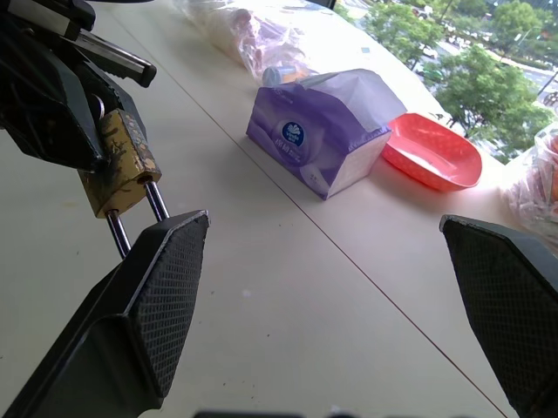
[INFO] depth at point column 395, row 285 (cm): 29.9
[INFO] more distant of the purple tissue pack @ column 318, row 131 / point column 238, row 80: point column 238, row 80
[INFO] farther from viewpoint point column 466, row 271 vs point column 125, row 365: point column 466, row 271
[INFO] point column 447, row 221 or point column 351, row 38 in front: point column 447, row 221
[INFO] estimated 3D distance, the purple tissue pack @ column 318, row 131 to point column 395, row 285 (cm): 15.6
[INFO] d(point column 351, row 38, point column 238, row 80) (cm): 21.6
